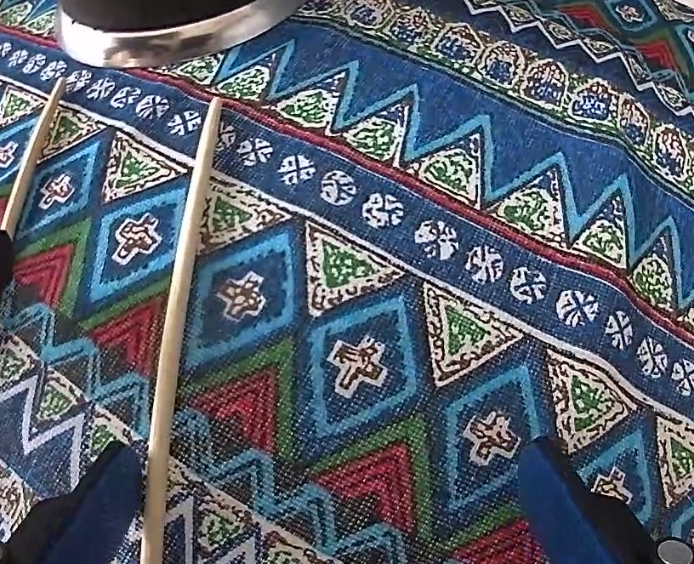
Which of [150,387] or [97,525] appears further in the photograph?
[150,387]

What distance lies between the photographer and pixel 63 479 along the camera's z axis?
11.1cm

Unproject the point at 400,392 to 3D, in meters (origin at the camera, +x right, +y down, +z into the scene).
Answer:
(0.013, 0.027, 0.124)

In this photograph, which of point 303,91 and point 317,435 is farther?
point 303,91

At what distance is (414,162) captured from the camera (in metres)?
0.154

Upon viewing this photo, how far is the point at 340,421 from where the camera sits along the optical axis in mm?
121

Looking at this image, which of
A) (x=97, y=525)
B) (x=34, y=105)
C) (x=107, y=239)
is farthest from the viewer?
(x=34, y=105)

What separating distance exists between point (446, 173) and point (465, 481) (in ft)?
0.288

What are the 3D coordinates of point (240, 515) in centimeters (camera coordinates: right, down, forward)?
(-2.4, 5.3, 11.0)

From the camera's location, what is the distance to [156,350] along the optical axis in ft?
0.419

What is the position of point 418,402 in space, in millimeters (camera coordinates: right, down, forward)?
(17, 29, 123)

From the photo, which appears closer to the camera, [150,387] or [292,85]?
[150,387]

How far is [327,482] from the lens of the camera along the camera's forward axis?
0.115 meters

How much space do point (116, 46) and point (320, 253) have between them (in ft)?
0.388

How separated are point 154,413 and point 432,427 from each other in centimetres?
6.7

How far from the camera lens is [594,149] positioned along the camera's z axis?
0.517ft

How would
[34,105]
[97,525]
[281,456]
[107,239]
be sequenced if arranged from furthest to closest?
[34,105], [107,239], [281,456], [97,525]

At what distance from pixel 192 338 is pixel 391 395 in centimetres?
5.2

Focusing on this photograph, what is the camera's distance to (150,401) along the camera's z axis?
12.2 cm

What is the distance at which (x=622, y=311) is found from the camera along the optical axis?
0.438 feet

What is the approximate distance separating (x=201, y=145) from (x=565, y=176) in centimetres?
11.4

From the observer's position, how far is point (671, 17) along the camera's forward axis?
193mm

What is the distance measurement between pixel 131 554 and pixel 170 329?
57 millimetres
